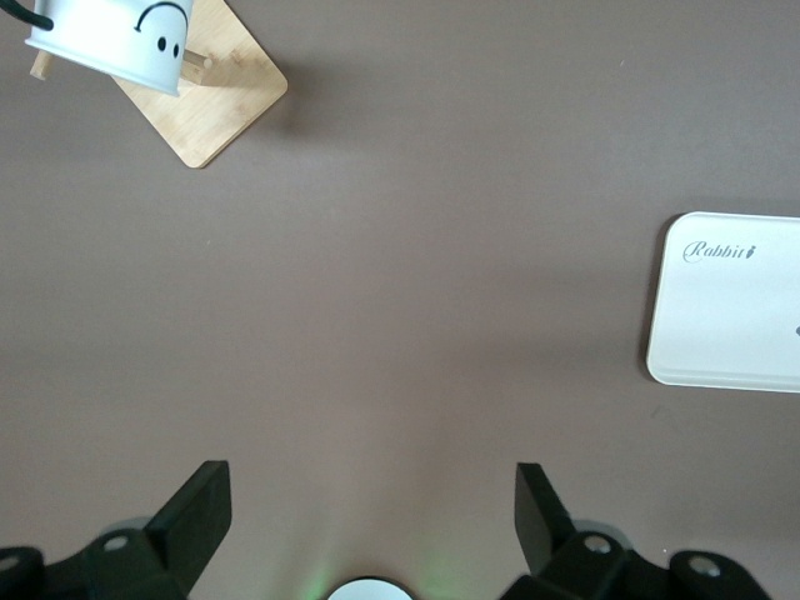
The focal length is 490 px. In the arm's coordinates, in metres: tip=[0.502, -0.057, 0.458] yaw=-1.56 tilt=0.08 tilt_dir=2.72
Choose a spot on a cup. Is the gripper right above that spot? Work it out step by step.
Cup: at (131, 40)
Where the gripper would land: (407, 296)
Error right in the picture ≈ -0.171 m
Error up in the picture ≈ 0.214 m
Picture right, in the arm's axes = (cos(yaw), sin(yaw)) = (cos(-1.56), sin(-1.56)) = (0.011, -1.000)
Picture up, in the arm's axes = (-sin(yaw), cos(yaw)) = (1.000, 0.011)
Move = error right × picture right + error up × picture up = -0.171 × (0.011, -1.000) + 0.214 × (1.000, 0.011) = (0.212, 0.173) m
Target = tip + move = (0.502, -0.057) + (0.212, 0.173) = (0.714, 0.116) m
Length of the move = √(0.212² + 0.173²) = 0.274 m
Lined up (within 0.02 m)? 0.274 ≥ 0.02, so no
